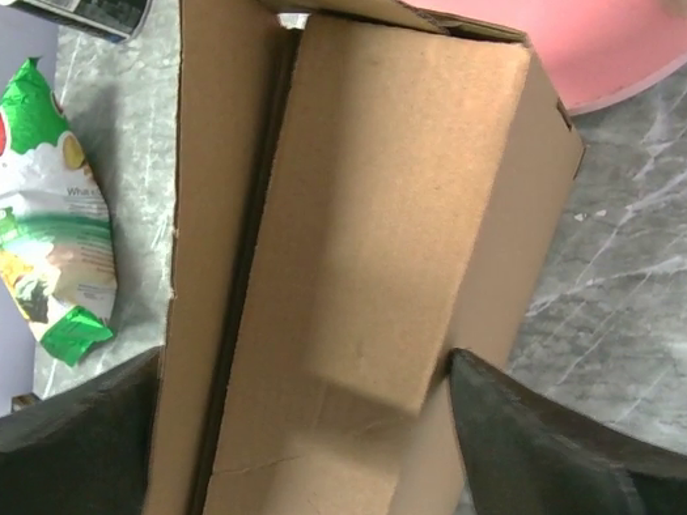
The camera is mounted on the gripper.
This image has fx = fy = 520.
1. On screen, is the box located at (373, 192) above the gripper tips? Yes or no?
Yes.
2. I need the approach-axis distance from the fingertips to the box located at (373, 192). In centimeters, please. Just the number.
2.2
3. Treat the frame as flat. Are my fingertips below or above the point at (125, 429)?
Above.
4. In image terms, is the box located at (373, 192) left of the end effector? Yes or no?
No.
